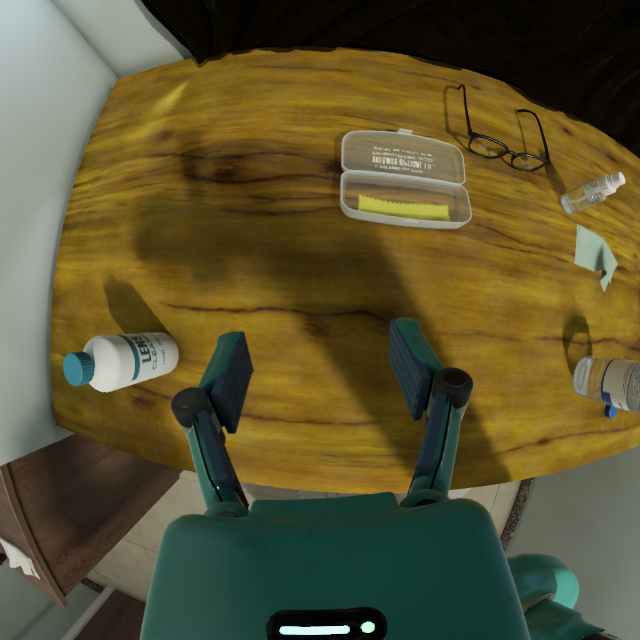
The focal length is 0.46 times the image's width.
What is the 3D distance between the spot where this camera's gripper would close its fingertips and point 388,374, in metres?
0.208

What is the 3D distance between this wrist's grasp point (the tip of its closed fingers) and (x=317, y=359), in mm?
191

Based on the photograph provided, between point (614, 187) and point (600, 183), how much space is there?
2.2cm

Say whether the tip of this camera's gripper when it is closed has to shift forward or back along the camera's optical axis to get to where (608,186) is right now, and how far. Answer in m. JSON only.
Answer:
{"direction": "forward", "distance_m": 0.081}

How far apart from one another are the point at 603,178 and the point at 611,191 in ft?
0.066

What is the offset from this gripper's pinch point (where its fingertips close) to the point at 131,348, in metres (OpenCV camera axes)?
(-0.176, 0.010, 0.099)

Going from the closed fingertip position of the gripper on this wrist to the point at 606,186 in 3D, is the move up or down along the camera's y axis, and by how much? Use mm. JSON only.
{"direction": "up", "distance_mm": 191}

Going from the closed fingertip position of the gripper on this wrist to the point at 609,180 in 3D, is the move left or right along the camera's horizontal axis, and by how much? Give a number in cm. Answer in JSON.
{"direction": "right", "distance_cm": 37.5}

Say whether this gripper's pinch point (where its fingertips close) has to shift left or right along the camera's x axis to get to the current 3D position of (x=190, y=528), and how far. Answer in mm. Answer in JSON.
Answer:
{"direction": "left", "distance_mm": 26}

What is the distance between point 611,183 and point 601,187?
1.8 cm

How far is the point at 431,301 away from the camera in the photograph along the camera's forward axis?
322mm

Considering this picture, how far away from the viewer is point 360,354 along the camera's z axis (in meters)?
0.323

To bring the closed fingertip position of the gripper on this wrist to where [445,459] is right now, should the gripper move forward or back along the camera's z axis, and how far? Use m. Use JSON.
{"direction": "back", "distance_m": 0.061}

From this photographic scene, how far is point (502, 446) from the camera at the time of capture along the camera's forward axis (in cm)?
31.8

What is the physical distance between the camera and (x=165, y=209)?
33.0cm

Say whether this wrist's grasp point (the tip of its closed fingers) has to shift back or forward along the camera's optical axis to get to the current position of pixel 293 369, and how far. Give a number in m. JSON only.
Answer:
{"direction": "forward", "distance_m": 0.190}

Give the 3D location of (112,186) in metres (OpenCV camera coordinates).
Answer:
(-0.315, -0.203, 0.333)

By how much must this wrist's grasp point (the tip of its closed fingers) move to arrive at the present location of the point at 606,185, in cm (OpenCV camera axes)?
(37.3, -19.2, 8.4)

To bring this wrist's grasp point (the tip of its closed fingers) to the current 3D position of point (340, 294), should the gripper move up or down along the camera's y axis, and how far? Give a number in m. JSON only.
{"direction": "up", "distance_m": 0.046}

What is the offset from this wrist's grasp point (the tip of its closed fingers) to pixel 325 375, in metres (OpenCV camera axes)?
(0.006, 0.045, 0.189)
